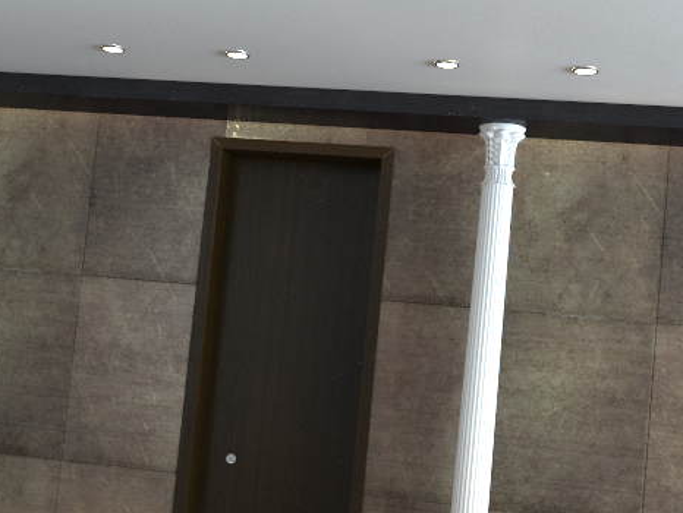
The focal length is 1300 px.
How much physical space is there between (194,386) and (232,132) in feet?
4.50

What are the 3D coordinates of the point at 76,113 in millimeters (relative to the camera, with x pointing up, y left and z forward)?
(788, 1458, 7102)

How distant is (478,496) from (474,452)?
21cm

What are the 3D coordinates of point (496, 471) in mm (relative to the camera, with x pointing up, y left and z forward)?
(-1081, -774, 6582)

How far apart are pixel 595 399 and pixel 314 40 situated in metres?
2.33

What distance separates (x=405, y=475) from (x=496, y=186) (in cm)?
153

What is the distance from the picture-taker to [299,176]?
7143 millimetres

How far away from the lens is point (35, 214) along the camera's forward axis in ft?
23.2

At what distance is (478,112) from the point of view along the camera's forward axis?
639 cm

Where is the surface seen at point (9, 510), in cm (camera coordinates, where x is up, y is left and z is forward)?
(-137, 179, 687)

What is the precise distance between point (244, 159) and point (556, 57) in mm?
2157

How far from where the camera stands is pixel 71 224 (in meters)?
7.03

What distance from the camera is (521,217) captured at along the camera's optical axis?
22.1 feet

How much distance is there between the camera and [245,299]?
7.09m

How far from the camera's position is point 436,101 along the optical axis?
6.42 m

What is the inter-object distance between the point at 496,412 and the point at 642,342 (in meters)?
0.80

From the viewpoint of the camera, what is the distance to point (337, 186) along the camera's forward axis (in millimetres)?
7107

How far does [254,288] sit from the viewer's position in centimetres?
709
